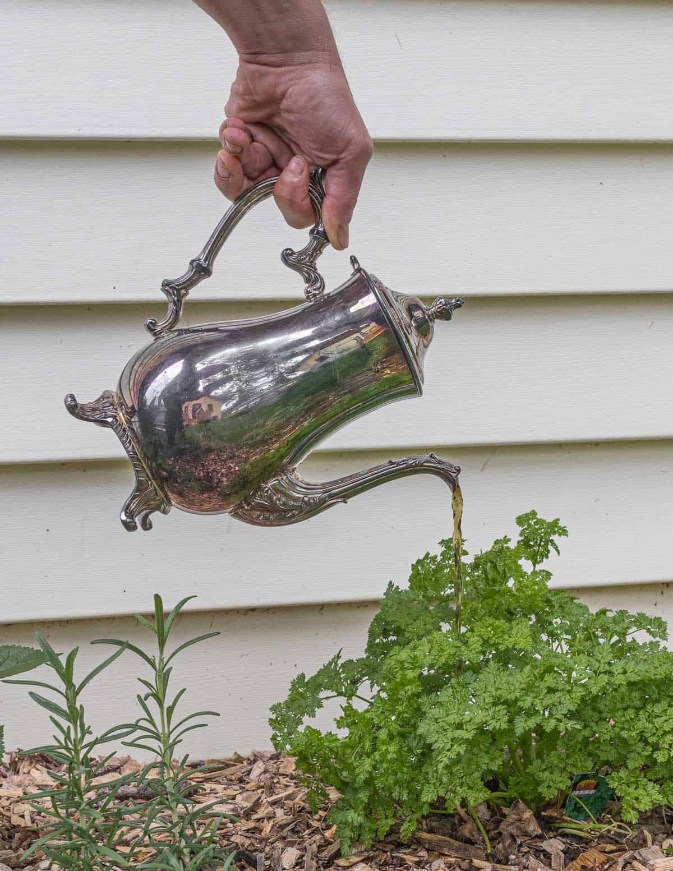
The camera's distance to the surface at (116,410) comes out to 889 mm.
The depth of the teapot lid is 903 mm.
In camera coordinates, the silver teapot has a depth of 883 mm.
From where the picture was taken, the surface at (422,249) is about 1215 mm away.
The 3D distance between the surface at (116,410) and the teapot lid located at (413,322) comes to 215 mm.
From the viewpoint of this photo, the surface at (169,214) is 1179 mm away.
